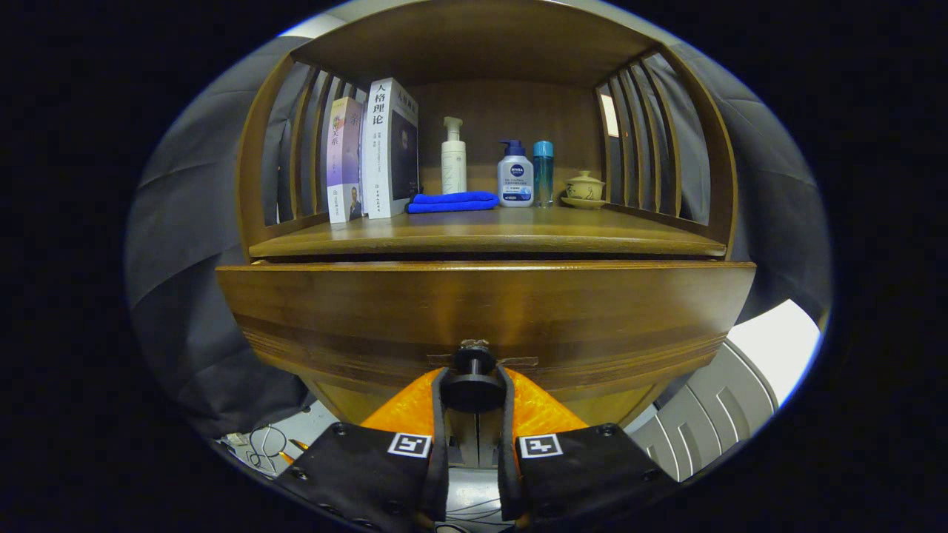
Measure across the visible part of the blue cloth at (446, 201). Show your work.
Actual span ≈ 13.7 cm
Opposite edges: (408, 204), (499, 199)
Span in the image = √((499 − 408)² + (204 − 199)²) = 91 px
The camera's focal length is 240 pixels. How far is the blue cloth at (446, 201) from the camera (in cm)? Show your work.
Depth = focal length × actual span ÷ span in the image = 240 × 13.7 ÷ 91 = 36.1 cm
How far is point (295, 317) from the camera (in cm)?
16.5
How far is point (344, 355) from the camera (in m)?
0.174
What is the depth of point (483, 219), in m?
0.254
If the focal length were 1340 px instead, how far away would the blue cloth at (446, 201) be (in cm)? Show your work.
Depth = focal length × actual span ÷ span in the image = 1340 × 13.7 ÷ 91 = 201.7 cm
